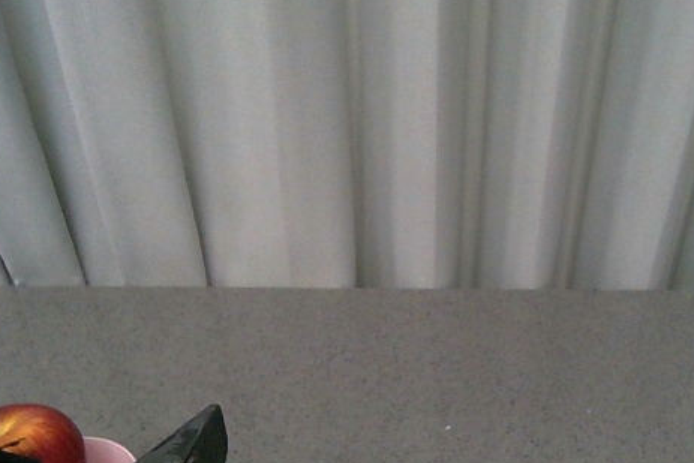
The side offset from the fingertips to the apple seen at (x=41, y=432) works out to 8.9 inches to the left.
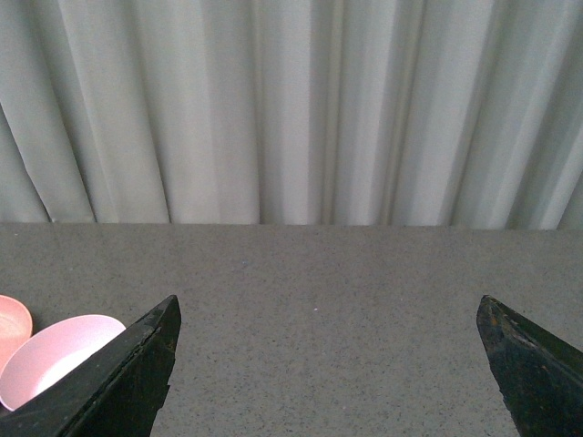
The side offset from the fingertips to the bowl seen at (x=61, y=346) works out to 10.9 inches to the left.
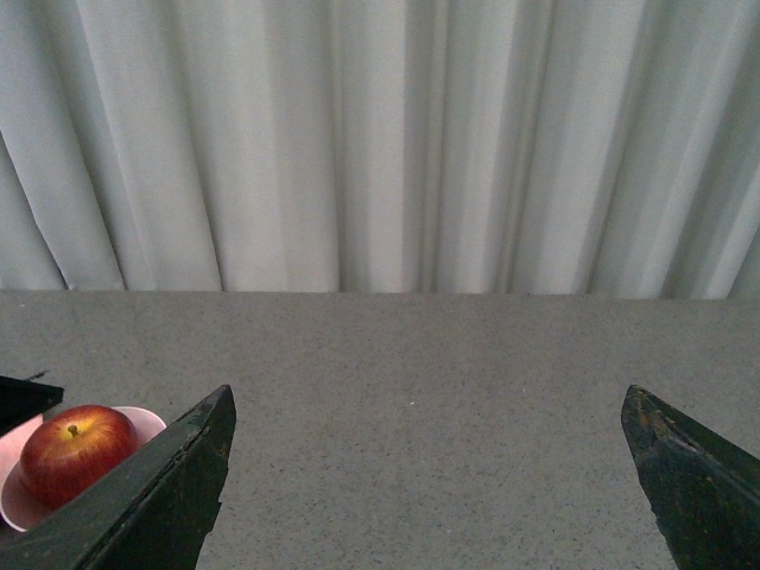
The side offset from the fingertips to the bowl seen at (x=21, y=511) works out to 11.0 inches to the left.
